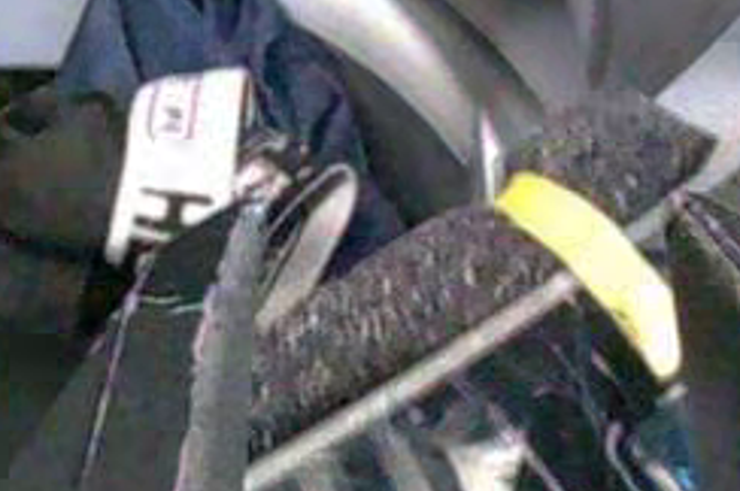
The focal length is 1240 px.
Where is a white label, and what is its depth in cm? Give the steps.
Position in the image: (183, 128)
Opposite edges: (125, 156), (235, 175)
Span in pixels = sqrt((235 - 125)^2 + (175 - 156)^2) = 112 px
Real span: about 3.1 cm
Depth = focal length * real span / span in pixels = 1240 * 3.1 / 112 = 34.3 cm
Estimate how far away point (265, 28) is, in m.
0.39
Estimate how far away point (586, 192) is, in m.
0.14
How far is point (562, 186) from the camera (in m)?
0.14
